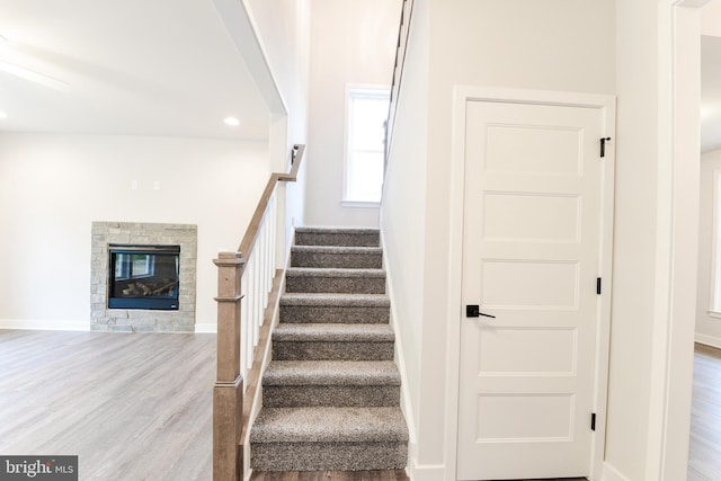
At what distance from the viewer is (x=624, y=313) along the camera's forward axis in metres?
1.69

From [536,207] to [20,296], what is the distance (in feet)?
21.6

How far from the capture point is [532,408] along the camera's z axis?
1.75 m

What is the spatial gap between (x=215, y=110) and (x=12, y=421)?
3.21m

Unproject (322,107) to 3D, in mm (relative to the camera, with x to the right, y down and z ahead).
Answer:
(-530, -1868, 4461)

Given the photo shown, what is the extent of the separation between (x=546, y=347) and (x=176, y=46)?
329 centimetres

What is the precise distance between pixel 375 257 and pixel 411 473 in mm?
1777

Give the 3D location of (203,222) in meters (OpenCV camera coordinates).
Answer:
(-2.27, -0.26, 4.58)

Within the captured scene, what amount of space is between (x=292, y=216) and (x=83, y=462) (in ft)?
7.51

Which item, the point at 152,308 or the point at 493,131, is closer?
the point at 493,131

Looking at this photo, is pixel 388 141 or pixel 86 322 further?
pixel 86 322

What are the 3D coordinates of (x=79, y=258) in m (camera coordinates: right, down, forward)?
(-4.05, 0.26, 4.57)

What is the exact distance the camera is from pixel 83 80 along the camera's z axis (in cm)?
300

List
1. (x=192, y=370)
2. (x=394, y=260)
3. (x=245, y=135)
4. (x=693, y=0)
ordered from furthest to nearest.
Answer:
(x=245, y=135) → (x=192, y=370) → (x=394, y=260) → (x=693, y=0)

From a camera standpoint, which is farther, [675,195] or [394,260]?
[394,260]

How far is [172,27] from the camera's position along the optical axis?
2215mm

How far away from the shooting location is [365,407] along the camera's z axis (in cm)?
203

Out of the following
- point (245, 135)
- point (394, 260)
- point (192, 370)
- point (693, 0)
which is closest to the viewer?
point (693, 0)

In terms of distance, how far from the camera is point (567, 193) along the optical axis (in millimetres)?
1761

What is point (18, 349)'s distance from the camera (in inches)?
146

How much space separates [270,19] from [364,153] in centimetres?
257

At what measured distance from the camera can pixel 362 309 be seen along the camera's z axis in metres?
2.54

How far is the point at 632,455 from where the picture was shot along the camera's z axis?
160 centimetres
